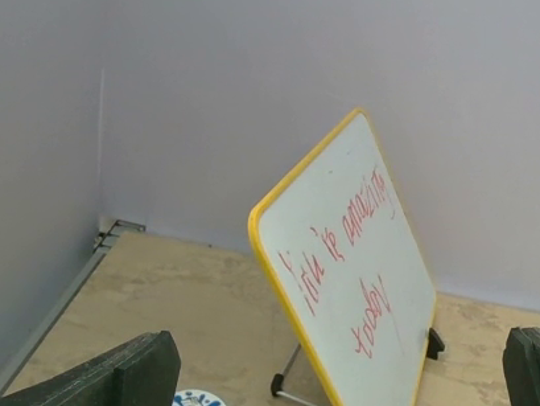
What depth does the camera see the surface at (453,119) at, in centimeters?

Approximately 70.8 cm.

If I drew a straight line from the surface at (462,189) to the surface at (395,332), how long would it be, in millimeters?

Approximately 270 mm.

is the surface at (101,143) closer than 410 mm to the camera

No.

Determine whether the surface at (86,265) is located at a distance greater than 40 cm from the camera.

Yes.

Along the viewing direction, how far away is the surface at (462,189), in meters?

Approximately 0.747 m.

